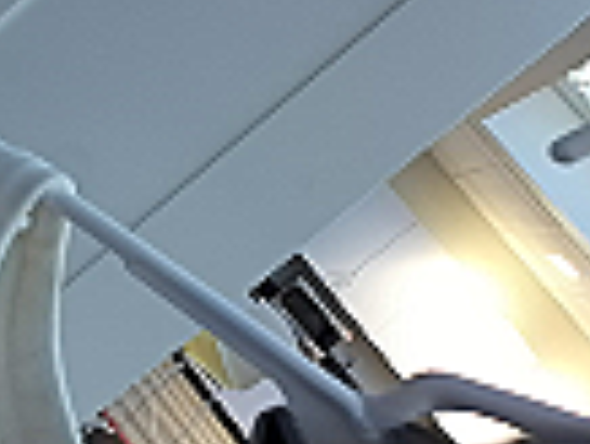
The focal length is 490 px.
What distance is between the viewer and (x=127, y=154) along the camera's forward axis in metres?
0.389

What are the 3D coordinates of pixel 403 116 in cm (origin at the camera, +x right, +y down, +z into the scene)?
(8.7, -8.6, 41.0)

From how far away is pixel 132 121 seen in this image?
0.383 m

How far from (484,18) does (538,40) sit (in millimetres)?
48

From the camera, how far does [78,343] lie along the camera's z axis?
1.325 ft

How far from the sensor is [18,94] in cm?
36.1

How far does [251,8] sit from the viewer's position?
376 millimetres

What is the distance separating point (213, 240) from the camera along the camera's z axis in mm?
415

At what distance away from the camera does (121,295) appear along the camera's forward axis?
415 millimetres

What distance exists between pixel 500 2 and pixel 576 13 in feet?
0.206

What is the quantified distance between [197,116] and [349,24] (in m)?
0.140

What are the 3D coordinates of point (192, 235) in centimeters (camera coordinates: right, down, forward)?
(-8.9, 1.2, 41.1)

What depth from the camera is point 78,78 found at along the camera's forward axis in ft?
1.205

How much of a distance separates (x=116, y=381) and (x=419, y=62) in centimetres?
37.4

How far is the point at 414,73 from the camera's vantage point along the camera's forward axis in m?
0.404

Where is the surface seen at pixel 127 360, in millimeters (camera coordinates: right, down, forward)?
(-150, 123, 418)

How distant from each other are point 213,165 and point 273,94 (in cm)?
7.5

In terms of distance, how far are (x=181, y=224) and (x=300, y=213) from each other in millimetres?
102
